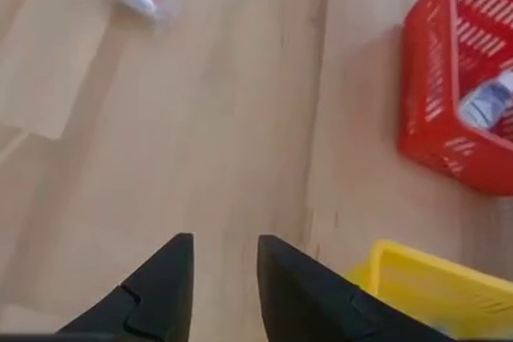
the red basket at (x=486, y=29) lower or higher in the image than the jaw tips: Higher.
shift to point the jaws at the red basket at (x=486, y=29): Right by 21.5 centimeters, up by 4.7 centimeters.
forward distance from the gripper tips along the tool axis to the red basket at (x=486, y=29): 25.0 centimeters.
